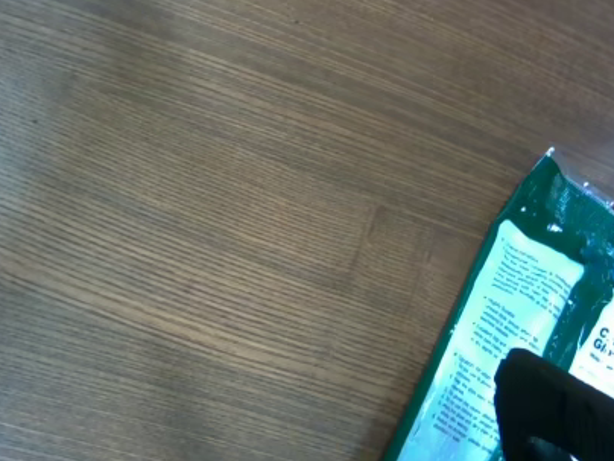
Compared with the fingertips, the packet seen at (584, 291) sits off to the side by 189 mm right.
The packet seen at (584, 291) has a depth from the camera of 267 mm.
